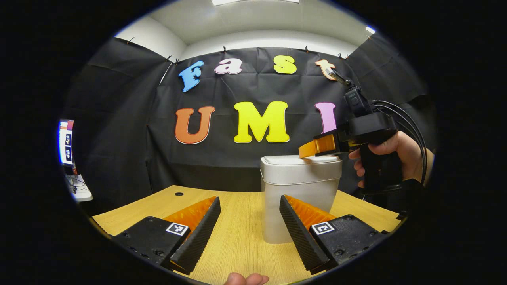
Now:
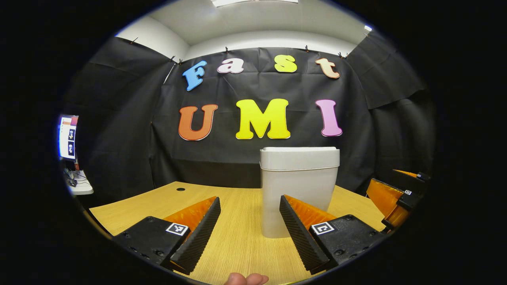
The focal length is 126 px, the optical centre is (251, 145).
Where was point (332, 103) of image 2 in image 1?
[332, 106]
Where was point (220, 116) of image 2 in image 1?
[217, 119]
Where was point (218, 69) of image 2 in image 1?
[216, 70]
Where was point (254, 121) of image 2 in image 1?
[252, 124]
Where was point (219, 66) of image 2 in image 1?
[217, 67]
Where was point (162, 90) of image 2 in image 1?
[157, 92]
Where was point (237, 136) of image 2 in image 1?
[236, 139]
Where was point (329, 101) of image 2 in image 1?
[329, 104]
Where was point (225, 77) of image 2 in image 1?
[223, 78]
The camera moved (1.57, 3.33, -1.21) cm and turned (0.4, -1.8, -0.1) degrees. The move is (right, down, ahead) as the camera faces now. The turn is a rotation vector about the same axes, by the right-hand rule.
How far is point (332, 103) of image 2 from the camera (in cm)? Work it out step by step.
Same point in image 1: (332, 106)
Lens distortion: too large to triangulate
Estimated depth ~ 75.1 cm
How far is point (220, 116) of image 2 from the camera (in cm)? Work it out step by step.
Same point in image 1: (217, 119)
Lens distortion: small
Corrected for the turn = (217, 119) rotated by (-0.4, 1.8, 0.1) degrees = (221, 120)
Disparity in y = 120 - 116 = 4 px, too small to triangulate
Estimated depth ~ 87.6 cm
